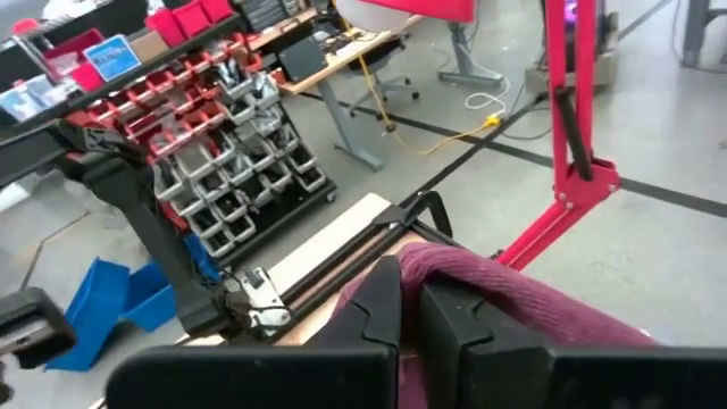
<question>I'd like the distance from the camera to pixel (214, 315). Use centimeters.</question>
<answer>It's 56.6cm away.</answer>
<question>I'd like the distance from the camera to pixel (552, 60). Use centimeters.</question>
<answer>It's 26.5cm away.</answer>
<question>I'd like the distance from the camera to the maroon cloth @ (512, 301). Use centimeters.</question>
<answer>It's 8.4cm away.</answer>
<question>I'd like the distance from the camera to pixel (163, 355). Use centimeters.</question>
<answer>It's 3.5cm away.</answer>
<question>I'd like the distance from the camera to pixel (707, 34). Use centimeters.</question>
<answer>It's 228.0cm away.</answer>
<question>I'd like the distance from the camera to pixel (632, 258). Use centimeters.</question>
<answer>It's 143.8cm away.</answer>
